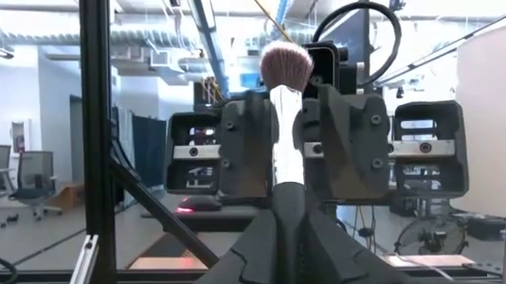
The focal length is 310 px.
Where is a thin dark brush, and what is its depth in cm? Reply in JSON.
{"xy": [285, 62], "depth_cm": 12.0}
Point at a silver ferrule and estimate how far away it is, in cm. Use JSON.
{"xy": [285, 97], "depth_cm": 11.8}
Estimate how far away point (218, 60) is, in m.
4.670
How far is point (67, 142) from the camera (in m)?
4.572
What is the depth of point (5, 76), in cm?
408.9
